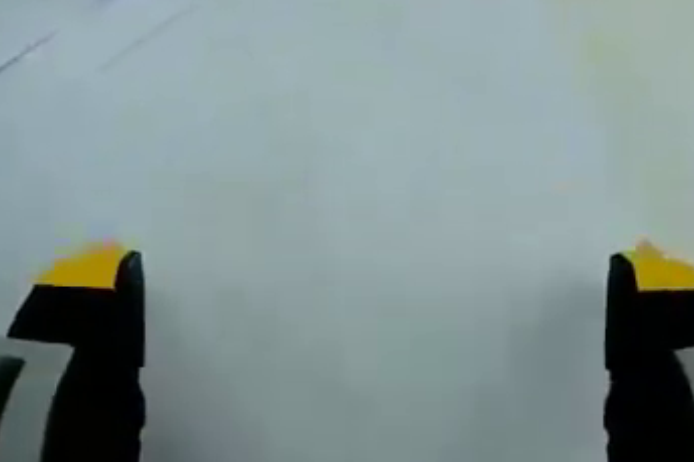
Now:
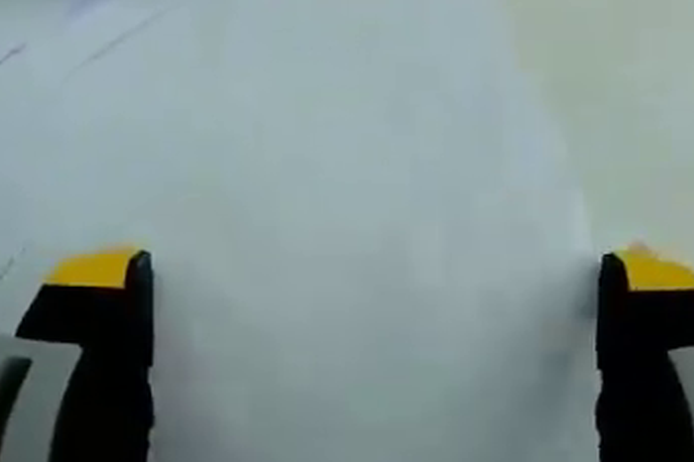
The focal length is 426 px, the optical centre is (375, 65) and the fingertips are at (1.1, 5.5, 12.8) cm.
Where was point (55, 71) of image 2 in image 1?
[84, 56]
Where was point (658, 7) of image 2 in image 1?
[693, 4]
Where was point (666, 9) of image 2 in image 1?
out of view
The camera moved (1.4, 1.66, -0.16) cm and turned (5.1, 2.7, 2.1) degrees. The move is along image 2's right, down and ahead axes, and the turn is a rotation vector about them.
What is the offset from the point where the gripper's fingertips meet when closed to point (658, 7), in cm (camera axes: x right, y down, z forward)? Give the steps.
In image 1: (693, 4)
Lens distortion: too large to triangulate
Estimated depth ~ 26.0 cm
Right of the camera ~ 20.7 cm
Down from the camera ~ -4.3 cm
Offset = (right, down, depth) - fingertips = (20.7, -4.3, 26.0) - (1.1, 5.5, 12.8) = (19.6, -9.8, 13.2) cm
Would the fingertips close on that exact spot? no
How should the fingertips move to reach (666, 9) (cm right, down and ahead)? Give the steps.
In image 1: out of view, so can't triangulate
Estimated depth ~ 25.8 cm
Right of the camera ~ 21.4 cm
Down from the camera ~ -4.2 cm
Offset = (right, down, depth) - fingertips = (21.4, -4.2, 25.8) - (1.1, 5.5, 12.8) = (20.3, -9.7, 13.0) cm
Would the fingertips close on that exact spot? no
